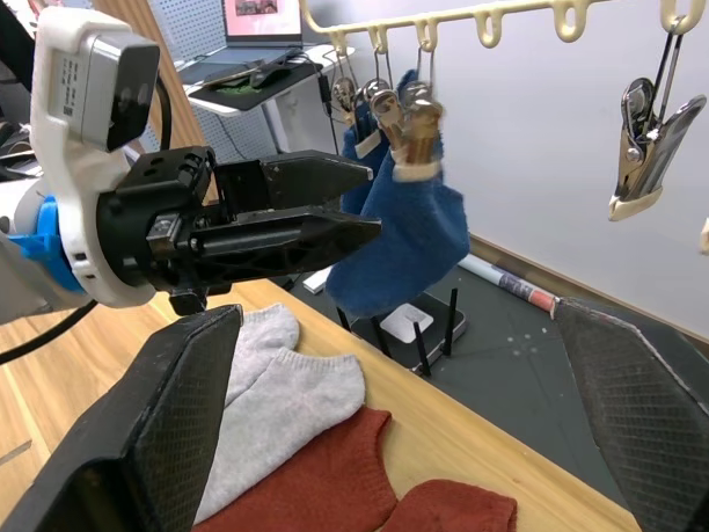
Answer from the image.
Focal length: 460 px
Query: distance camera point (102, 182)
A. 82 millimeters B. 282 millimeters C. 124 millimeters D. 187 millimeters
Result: D
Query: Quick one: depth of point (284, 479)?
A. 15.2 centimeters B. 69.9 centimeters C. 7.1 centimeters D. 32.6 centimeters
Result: D
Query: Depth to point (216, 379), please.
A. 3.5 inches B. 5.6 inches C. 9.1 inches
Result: A
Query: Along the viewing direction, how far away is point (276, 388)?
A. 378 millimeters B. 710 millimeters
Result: A
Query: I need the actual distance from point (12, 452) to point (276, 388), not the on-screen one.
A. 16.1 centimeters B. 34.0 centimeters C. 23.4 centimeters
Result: C
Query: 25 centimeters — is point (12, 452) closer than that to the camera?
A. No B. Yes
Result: A
